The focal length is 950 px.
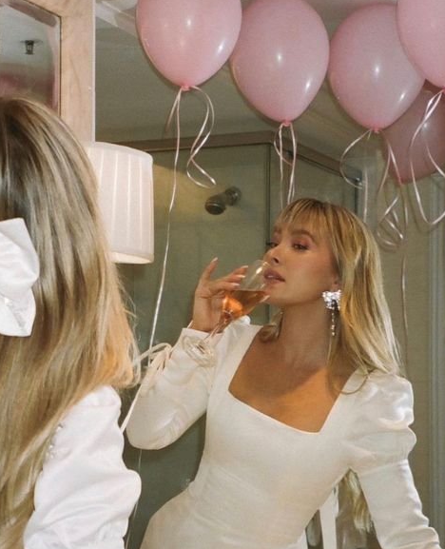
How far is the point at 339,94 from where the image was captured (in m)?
1.44

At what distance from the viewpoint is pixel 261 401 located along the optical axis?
1446 millimetres

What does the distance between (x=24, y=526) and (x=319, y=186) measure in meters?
0.69

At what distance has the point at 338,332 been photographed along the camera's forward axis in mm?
1398

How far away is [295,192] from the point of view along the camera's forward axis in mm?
1448

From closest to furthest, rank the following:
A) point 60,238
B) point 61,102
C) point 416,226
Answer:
1. point 60,238
2. point 416,226
3. point 61,102

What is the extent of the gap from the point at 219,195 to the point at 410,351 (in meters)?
0.38

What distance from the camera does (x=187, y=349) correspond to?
1512 mm

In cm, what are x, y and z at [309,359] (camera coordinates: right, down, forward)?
(13, 13, 141)

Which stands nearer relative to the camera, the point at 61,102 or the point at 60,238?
the point at 60,238

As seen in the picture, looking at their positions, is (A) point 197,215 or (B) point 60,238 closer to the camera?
(B) point 60,238

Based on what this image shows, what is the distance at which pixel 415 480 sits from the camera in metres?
1.35

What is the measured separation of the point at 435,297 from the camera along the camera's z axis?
4.46 ft

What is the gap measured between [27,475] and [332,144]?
70cm

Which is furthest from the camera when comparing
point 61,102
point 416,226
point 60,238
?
point 61,102

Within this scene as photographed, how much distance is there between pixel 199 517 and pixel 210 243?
427mm

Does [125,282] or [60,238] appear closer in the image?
[60,238]

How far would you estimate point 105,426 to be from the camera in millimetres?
1003

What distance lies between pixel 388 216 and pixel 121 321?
460 mm

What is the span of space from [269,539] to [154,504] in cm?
21

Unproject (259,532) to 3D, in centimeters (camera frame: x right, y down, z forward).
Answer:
(6, 39, 142)

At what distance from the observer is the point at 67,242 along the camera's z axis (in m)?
1.02

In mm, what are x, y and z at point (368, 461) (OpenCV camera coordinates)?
(212, 272, 1380)
